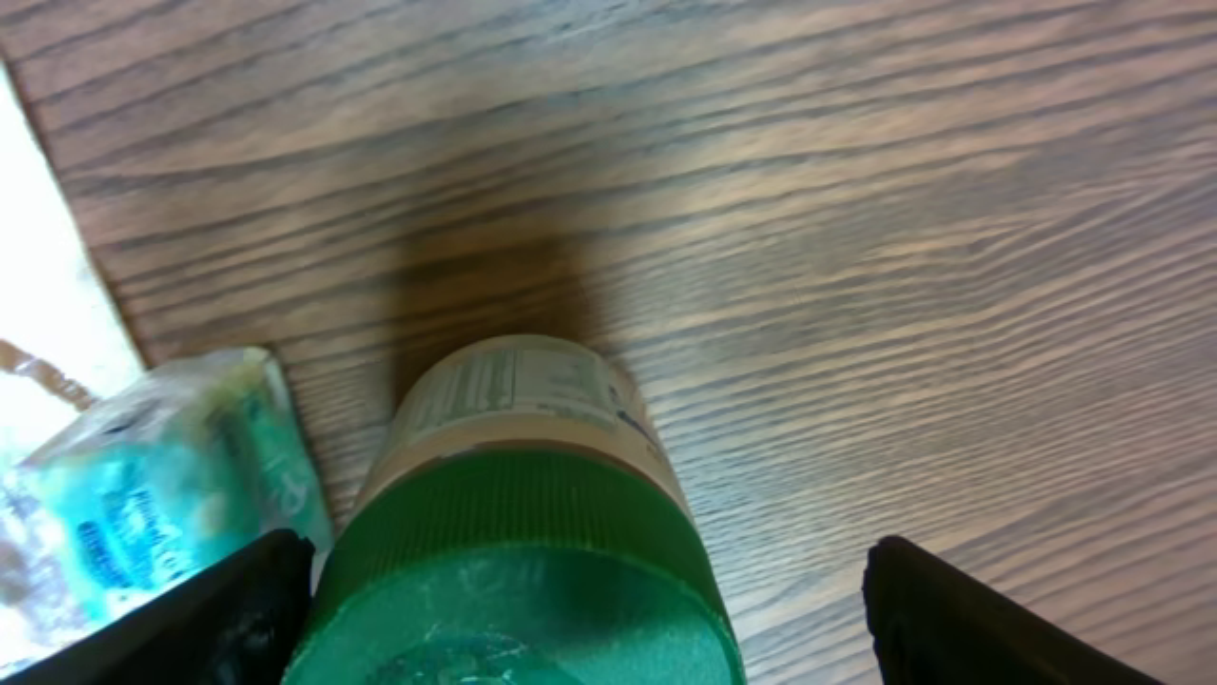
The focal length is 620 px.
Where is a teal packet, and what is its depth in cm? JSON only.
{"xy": [175, 474], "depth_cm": 10.6}
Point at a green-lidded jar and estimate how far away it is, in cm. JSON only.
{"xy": [518, 573], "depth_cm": 7.6}
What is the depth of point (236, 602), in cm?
7.5
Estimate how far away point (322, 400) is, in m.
0.154
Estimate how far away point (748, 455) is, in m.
0.173
